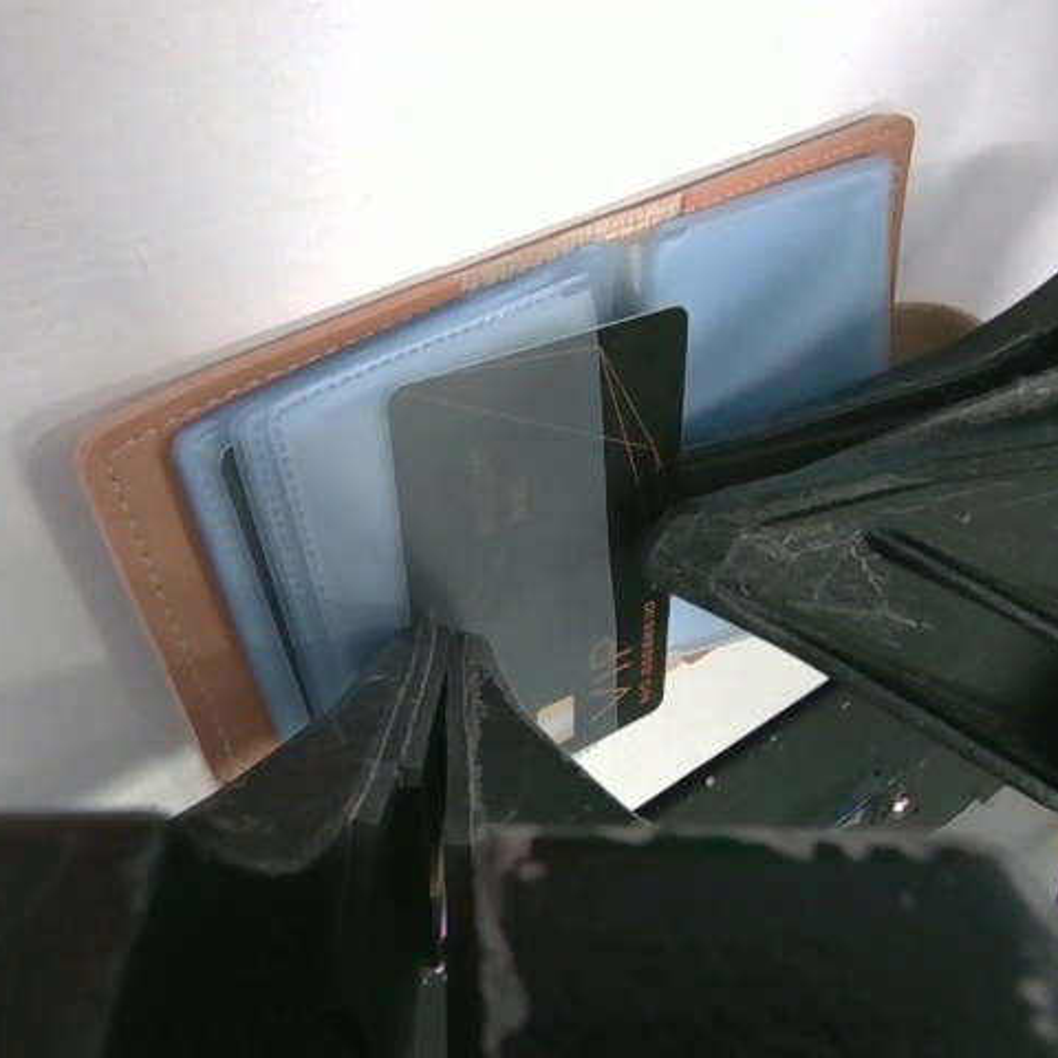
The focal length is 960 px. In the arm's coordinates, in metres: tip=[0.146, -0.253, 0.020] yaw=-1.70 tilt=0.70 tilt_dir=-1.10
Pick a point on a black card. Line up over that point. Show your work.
Black card: at (532, 435)
Going straight down, the gripper lands at: (401, 604)
Offset right in the image: about 0.019 m
Offset up in the image: about 0.030 m
Image right, in the arm's axes = (cos(yaw), sin(yaw)) = (cos(-1.70), sin(-1.70)) = (-0.129, -0.992)
Image up, in the arm's axes = (-sin(yaw), cos(yaw)) = (0.992, -0.129)
Move = offset right * image right + offset up * image up = 0.019 * (-0.129, -0.992) + 0.030 * (0.992, -0.129) = (0.027, -0.023) m
New position = tip + move = (0.146, -0.253) + (0.027, -0.023) = (0.173, -0.276) m
Length of the move = sqrt(0.027^2 + (-0.023)^2) = 0.035 m
Lined up already (within 0.02 m)? 0.035 >= 0.02, so no
